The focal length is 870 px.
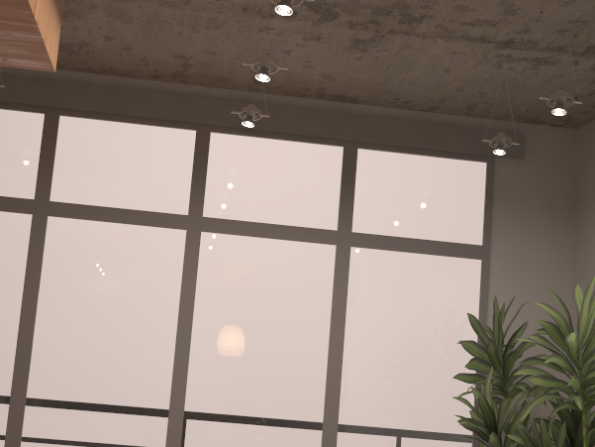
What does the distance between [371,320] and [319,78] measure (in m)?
1.64

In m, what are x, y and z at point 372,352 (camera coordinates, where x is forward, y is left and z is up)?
(5.87, -0.50, -0.87)

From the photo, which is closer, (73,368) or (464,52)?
(464,52)

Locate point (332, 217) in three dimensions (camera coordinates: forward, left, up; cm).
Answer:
(599, -23, 4)

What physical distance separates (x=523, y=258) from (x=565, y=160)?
2.56ft

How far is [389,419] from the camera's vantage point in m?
5.81

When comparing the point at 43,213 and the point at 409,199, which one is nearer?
the point at 43,213

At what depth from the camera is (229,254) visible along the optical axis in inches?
230

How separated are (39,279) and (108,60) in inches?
58.8

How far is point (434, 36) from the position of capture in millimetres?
4924

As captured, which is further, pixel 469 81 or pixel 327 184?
pixel 327 184

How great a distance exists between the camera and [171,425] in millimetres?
5591

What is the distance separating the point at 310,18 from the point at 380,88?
115 cm

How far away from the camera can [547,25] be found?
4688mm

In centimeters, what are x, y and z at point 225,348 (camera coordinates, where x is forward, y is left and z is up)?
(573, 48, -83)

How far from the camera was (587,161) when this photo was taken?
6.16 metres

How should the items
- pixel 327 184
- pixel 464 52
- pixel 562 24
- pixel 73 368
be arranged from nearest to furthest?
1. pixel 562 24
2. pixel 464 52
3. pixel 73 368
4. pixel 327 184

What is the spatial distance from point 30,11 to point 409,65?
2.88 metres

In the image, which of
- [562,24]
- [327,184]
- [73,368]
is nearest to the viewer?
[562,24]

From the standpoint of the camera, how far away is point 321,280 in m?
5.90

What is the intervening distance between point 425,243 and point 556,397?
5.91 feet

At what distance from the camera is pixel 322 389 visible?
5781 mm

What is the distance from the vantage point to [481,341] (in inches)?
236
